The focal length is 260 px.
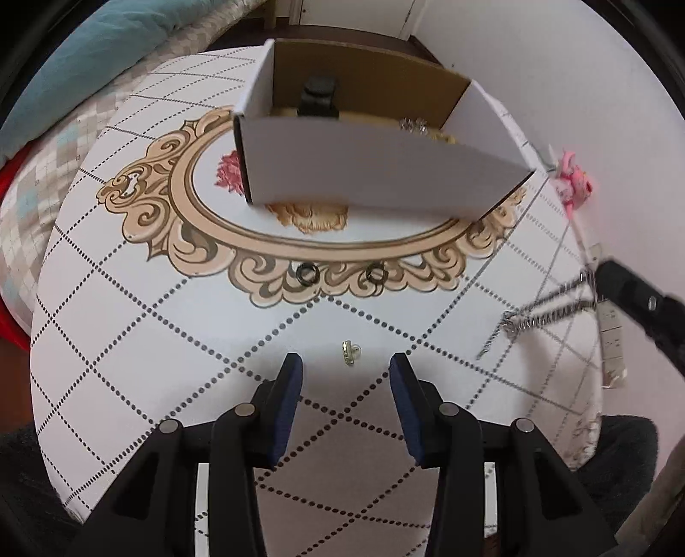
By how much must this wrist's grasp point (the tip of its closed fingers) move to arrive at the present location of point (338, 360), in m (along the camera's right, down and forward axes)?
(-0.003, 0.003, 0.009)

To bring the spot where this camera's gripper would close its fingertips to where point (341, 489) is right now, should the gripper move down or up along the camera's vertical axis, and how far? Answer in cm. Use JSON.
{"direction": "down", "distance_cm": 7.7}

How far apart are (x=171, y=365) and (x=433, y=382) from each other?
15.4 cm

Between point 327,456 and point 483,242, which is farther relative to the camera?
point 483,242

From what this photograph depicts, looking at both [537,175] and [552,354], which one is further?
[537,175]

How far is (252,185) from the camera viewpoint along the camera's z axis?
139 millimetres

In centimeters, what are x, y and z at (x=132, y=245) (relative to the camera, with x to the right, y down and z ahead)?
(-14.2, -3.1, 13.2)

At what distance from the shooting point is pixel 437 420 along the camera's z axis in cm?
7.2

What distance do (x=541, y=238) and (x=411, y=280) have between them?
174 mm

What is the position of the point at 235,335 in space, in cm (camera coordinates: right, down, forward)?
(-5.9, 2.4, 13.2)

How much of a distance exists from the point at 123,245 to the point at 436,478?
25.7 cm

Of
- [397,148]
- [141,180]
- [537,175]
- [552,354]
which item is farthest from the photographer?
[537,175]

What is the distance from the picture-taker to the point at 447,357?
15.3cm

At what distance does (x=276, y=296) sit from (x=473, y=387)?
137 millimetres

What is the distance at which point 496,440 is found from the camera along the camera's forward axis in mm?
64

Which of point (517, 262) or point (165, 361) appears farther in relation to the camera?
point (517, 262)

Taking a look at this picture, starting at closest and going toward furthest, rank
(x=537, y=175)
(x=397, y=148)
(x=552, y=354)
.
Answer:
(x=397, y=148)
(x=552, y=354)
(x=537, y=175)

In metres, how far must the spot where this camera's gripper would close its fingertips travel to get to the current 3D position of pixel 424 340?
0.054

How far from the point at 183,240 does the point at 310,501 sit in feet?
0.569

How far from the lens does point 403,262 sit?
16.6cm

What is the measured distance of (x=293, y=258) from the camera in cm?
15.2

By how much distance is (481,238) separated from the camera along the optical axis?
188 mm

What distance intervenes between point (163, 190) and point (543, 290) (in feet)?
1.062

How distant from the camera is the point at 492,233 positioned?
0.194 meters

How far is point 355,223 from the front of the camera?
0.167m

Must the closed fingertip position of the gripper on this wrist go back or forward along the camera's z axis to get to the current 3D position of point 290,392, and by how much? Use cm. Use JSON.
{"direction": "back", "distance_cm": 3.6}

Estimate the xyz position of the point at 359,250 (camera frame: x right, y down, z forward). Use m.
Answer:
(0.009, -0.026, 0.162)
